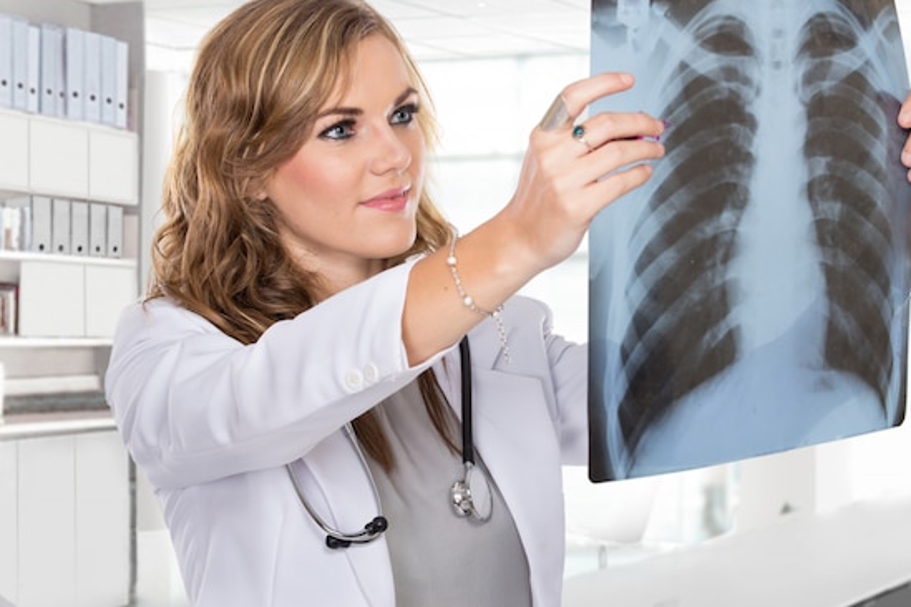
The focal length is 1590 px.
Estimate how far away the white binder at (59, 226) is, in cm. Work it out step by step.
Edges: (61, 199), (60, 254)
Actual size ≈ 21.2 cm
Apparent size = √((61 - 60)² + (254 - 199)²) = 55 px
Distance = focal length · actual size / apparent size = 1590 · 21.2 / 55 = 612.9 cm
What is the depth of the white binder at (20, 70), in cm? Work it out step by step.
Edges: (19, 19), (19, 109)
Actual size ≈ 32.7 cm
Apparent size = 109 - 19 = 90 px
Distance = focal length · actual size / apparent size = 1590 · 32.7 / 90 = 577.7 cm
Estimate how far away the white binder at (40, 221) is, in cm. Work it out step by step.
Edges: (41, 196), (40, 252)
Actual size ≈ 21.2 cm
Apparent size = √((41 - 40)² + (252 - 196)²) = 56 px
Distance = focal length · actual size / apparent size = 1590 · 21.2 / 56 = 601.9 cm
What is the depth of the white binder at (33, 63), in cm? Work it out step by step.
Edges: (34, 24), (32, 113)
Actual size ≈ 32.5 cm
Apparent size = √((34 - 32)² + (113 - 24)²) = 89 px
Distance = focal length · actual size / apparent size = 1590 · 32.5 / 89 = 580.6 cm
